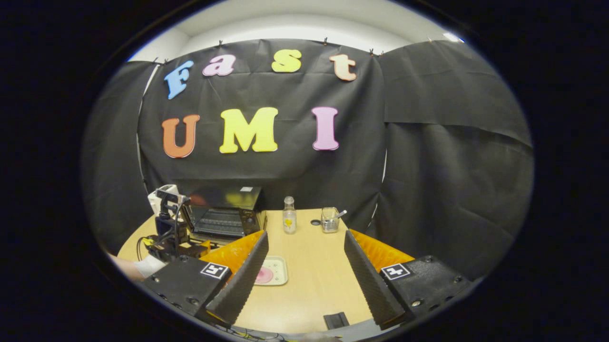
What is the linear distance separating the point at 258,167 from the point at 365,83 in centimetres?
97.7

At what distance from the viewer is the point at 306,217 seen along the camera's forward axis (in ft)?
2.592

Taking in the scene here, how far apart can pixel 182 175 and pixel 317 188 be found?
0.883 meters

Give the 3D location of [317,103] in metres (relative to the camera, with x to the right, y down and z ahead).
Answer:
(0.077, -0.491, 0.827)

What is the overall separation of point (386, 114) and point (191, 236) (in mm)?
1370

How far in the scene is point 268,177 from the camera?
866mm

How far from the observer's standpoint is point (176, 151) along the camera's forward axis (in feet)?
2.306

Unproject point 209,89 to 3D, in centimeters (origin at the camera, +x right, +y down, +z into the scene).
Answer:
(-60.4, -61.5, 67.3)

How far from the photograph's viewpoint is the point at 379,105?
85.6 centimetres

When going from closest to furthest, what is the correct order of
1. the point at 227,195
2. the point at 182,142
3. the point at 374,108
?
1. the point at 227,195
2. the point at 182,142
3. the point at 374,108

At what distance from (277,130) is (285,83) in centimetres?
35.7

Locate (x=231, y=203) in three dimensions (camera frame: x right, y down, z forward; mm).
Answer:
(-267, 120, 510)

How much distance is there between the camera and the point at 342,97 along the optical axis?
82.3 cm

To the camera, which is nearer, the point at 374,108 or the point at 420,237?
the point at 420,237

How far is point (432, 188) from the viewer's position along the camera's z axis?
0.564 meters

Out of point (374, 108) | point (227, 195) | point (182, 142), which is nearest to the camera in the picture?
point (227, 195)

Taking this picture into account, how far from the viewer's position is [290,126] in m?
0.833

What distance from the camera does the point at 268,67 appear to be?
0.733 metres

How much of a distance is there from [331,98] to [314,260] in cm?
97.1

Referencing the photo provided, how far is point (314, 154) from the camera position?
87.5 cm

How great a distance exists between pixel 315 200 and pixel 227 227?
55.4 centimetres

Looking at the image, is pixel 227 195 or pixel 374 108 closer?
pixel 227 195

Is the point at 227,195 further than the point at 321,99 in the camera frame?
No
